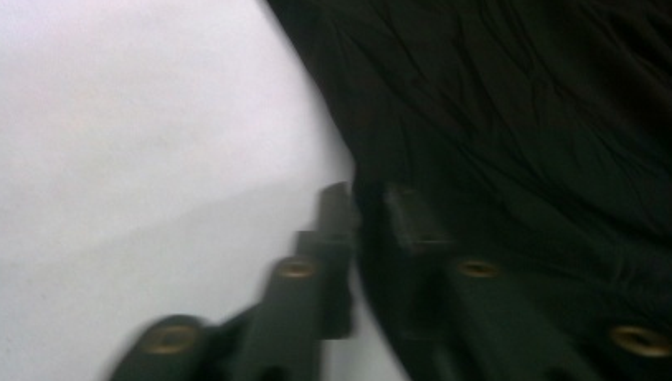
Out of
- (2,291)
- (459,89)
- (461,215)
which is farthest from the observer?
(459,89)

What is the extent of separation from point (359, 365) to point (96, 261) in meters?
0.074

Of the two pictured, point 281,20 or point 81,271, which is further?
point 281,20

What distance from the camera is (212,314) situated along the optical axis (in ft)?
0.322

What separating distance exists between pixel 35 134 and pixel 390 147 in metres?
0.103

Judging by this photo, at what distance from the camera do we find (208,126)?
0.380ft

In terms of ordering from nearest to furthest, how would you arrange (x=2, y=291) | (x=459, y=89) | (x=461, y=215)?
(x=2, y=291)
(x=461, y=215)
(x=459, y=89)

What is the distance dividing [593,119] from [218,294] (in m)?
0.173

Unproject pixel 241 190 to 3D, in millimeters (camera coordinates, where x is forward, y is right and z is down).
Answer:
(112, -30, 0)

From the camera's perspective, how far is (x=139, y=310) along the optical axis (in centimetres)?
9.3

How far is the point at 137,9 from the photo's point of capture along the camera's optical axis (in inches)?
4.77

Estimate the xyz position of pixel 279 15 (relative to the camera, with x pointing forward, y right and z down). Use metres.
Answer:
(0.133, -0.021, -0.065)

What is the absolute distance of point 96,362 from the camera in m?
0.086

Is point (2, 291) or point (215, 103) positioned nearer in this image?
point (2, 291)

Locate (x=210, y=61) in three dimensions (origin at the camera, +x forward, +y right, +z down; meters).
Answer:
(0.123, -0.044, -0.045)

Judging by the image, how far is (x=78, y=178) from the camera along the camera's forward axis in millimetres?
98

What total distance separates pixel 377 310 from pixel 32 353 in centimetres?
8.4

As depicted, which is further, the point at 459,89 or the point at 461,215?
the point at 459,89

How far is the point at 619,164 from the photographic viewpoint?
6.10 inches

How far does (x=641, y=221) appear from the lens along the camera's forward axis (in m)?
0.142

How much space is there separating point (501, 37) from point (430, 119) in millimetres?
71

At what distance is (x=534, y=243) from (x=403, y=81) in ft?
0.236

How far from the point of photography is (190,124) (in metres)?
0.114
